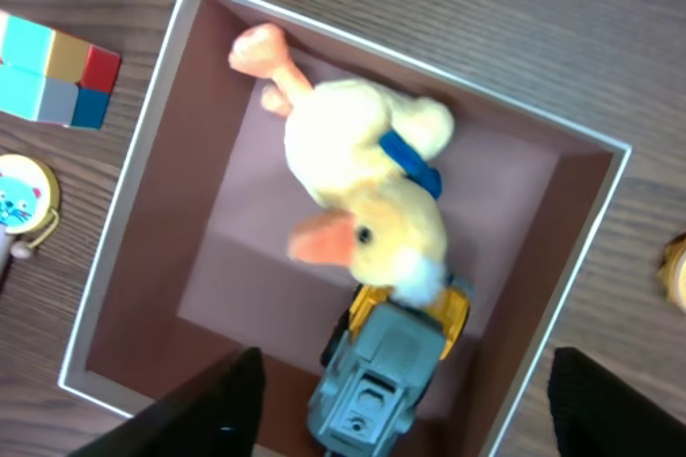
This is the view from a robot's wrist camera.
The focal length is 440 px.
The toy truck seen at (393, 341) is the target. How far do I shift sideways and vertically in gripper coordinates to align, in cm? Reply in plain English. To line the gripper up with the toy truck seen at (393, 341) in its own frame, it should move 0.3 cm to the left and 7.1 cm down.
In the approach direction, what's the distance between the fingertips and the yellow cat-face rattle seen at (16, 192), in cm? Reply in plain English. The along-axis distance from the fingertips to the yellow cat-face rattle seen at (16, 192) works out to 18.3 cm.
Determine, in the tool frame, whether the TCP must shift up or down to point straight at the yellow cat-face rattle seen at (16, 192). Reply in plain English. In the gripper's own frame, pointing straight at the yellow cat-face rattle seen at (16, 192) requires the gripper to move down.
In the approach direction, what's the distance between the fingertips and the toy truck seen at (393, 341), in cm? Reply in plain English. The along-axis distance from the fingertips to the toy truck seen at (393, 341) works out to 9.2 cm.
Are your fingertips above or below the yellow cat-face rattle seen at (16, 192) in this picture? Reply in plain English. The fingertips appear below the yellow cat-face rattle seen at (16, 192) in the picture.
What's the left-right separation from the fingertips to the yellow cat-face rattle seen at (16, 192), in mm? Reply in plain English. Seen from the wrist camera, the yellow cat-face rattle seen at (16, 192) is offset from the fingertips by 244 mm to the left.
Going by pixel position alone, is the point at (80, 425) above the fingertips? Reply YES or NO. NO.
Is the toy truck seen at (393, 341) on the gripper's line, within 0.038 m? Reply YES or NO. NO
